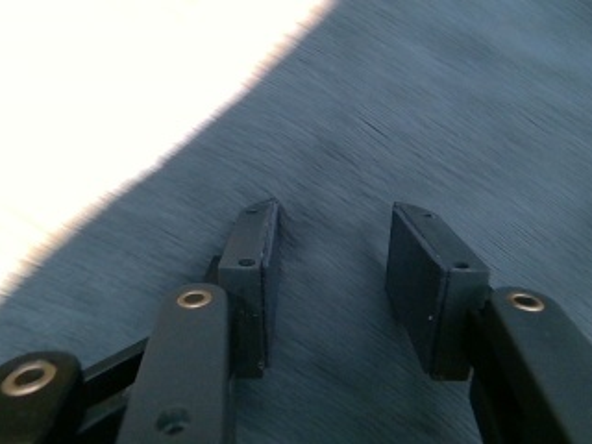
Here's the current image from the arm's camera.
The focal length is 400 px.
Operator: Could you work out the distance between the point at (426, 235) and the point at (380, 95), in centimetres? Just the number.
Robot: 7.5
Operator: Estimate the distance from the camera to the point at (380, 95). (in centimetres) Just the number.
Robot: 14.3
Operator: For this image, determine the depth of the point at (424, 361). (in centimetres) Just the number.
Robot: 8.2
